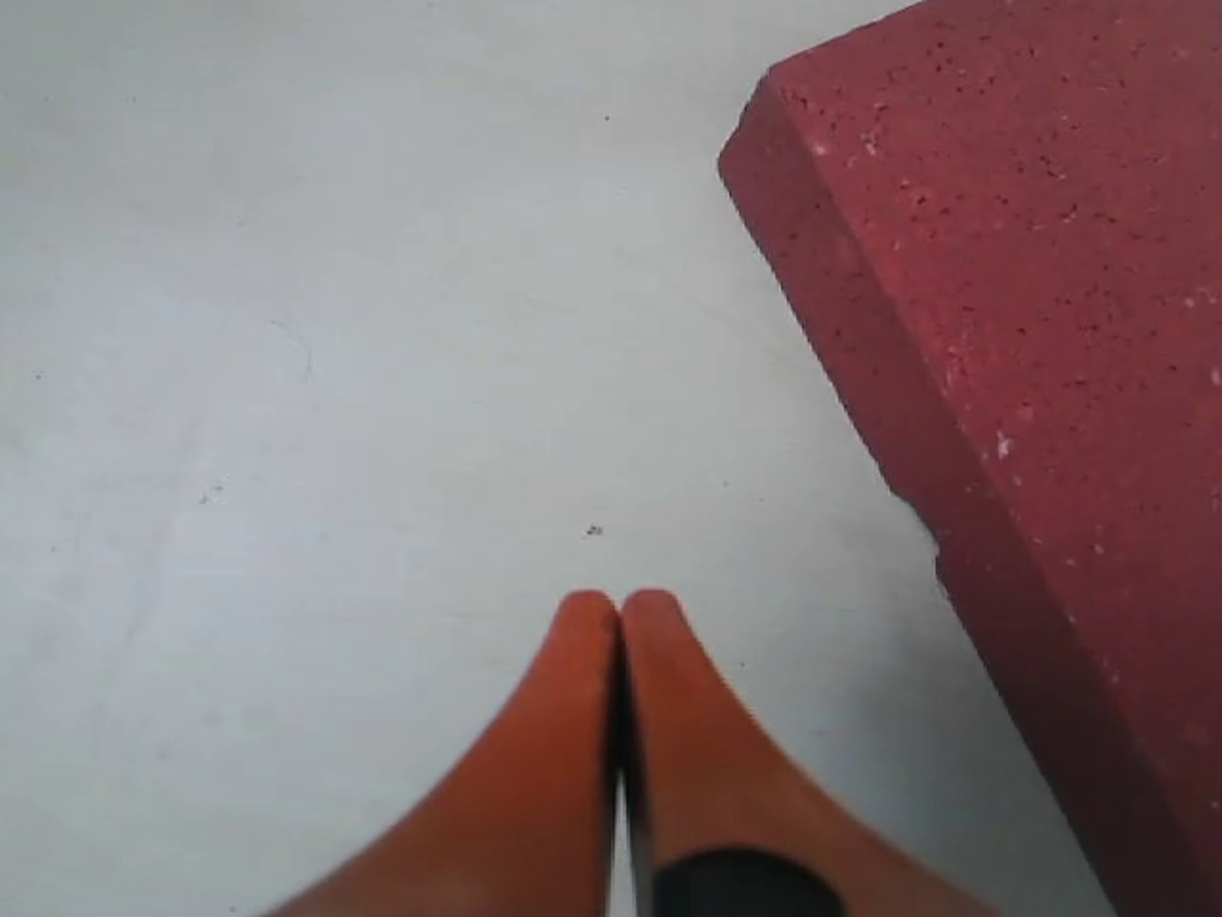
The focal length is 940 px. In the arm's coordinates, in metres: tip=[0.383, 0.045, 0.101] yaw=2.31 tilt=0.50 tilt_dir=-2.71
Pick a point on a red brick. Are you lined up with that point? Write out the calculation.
Red brick: at (1032, 344)
Going straight down, the gripper lands at: (535, 597)
Error right in the picture ≈ 0.102 m
Error up in the picture ≈ 0.057 m
Picture right, in the arm's axes = (cos(yaw), sin(yaw)) = (cos(2.31), sin(2.31)) = (-0.674, 0.739)
Picture up, in the arm's axes = (-sin(yaw), cos(yaw)) = (-0.739, -0.674)
Move = error right × picture right + error up × picture up = 0.102 × (-0.674, 0.739) + 0.057 × (-0.739, -0.674) = (-0.111, 0.037) m
New position = tip + move = (0.383, 0.045) + (-0.111, 0.037) = (0.272, 0.082) m
Distance to move = √((-0.111)² + 0.037²) = 0.117 m
Lined up (within 0.02 m)? 0.117 ≥ 0.02, so no
